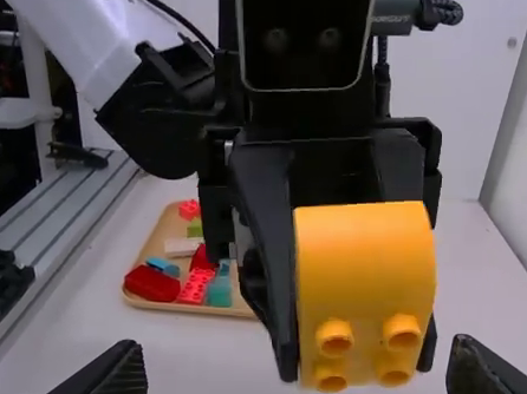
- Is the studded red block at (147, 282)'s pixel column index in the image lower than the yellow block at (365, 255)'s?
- Yes.
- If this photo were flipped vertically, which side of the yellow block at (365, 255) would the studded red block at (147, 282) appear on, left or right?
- Left.
